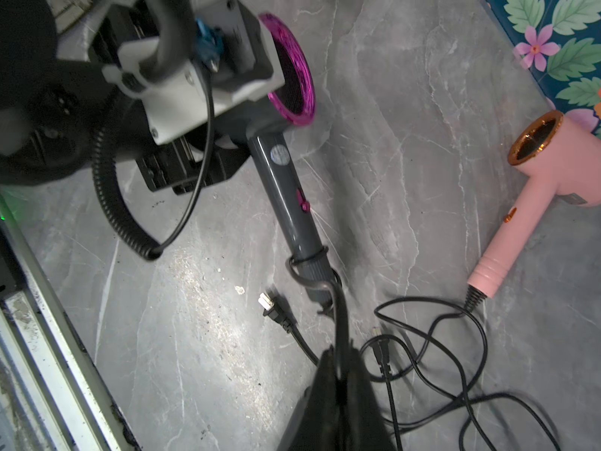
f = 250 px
<question>I need to know if the grey hair dryer at [284, 187] is closer than 0.1 m to the camera.</question>
<answer>no</answer>
<question>How far is the spot at pixel [506, 280] from where the picture was taken? Report lengths in metres. Tell me briefly.</question>
<answer>Its depth is about 0.324 m.</answer>
<question>Looking at this photo, what's the depth of the spot at pixel [328, 20]? Report lengths in metres. Tell me briefly.</question>
<answer>About 0.367 m.</answer>
<question>Now determine: the spot at pixel [545, 390] or the spot at pixel [272, 146], which is farther from the camera? Tell me briefly.</question>
<answer>The spot at pixel [545, 390].</answer>
<question>In this picture, how far from the camera is the spot at pixel [42, 223]? Report lengths in metres. Tell me briefly.</question>
<answer>I'd estimate 0.374 m.</answer>
